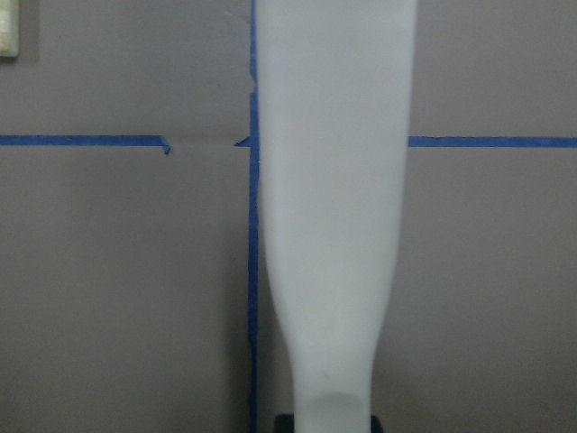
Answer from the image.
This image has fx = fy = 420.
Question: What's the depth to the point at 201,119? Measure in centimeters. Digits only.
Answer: 39.6

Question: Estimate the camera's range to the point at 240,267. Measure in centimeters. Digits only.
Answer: 41.0

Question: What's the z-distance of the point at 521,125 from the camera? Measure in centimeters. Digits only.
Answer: 40.2

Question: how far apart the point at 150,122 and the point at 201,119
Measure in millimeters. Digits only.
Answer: 49

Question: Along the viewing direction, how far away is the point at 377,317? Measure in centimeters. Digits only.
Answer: 17.3

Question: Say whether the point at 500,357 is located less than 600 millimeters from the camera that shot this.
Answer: yep

